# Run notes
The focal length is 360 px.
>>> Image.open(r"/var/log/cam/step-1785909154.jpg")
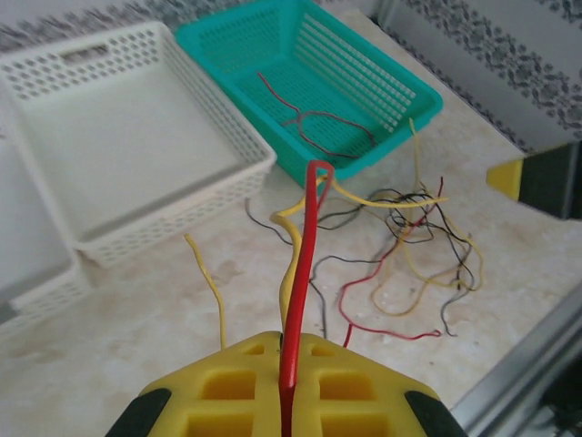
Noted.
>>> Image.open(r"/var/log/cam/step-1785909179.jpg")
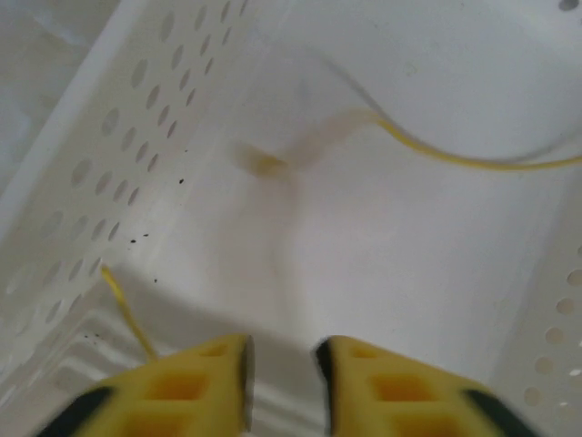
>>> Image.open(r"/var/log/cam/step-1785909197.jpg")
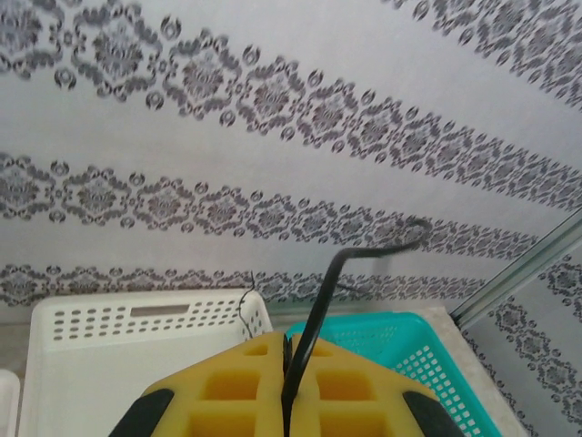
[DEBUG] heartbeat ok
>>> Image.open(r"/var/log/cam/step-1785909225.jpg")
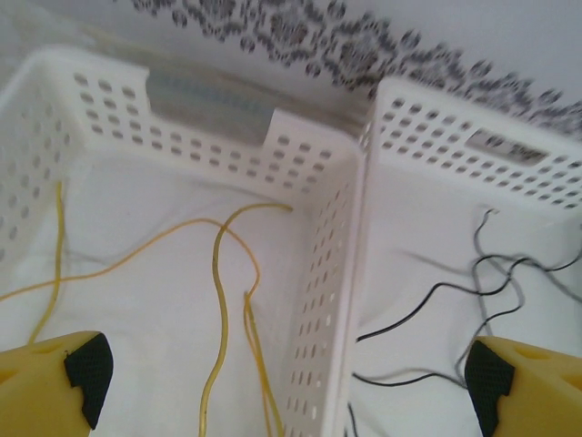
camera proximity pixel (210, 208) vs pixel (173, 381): Pixel (173, 381).
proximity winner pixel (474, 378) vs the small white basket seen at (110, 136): Pixel (474, 378).
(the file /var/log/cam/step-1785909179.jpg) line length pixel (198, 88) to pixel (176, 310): 9.5 cm.
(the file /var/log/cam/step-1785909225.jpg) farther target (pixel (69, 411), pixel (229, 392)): Pixel (229, 392).
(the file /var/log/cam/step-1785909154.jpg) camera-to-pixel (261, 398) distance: 6.2 cm.
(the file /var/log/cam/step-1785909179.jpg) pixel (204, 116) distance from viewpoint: 16.2 cm.
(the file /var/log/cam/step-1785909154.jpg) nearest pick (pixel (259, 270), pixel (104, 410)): Pixel (104, 410).
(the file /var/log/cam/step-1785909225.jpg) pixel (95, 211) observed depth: 25.8 cm.
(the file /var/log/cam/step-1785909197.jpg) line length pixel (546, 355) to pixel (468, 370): 15.0 cm.
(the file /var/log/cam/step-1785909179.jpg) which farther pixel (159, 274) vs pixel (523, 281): Pixel (523, 281).
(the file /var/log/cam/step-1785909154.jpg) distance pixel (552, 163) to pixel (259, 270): 32.4 cm.
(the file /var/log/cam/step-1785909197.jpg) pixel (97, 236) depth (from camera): 35.1 cm.
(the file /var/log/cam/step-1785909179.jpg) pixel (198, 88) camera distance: 14.3 cm.
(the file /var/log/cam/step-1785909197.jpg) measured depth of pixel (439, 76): 33.8 cm.
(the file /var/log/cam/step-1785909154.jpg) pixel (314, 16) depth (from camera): 61.8 cm.
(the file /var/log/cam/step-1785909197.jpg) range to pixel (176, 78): 26.7 cm.
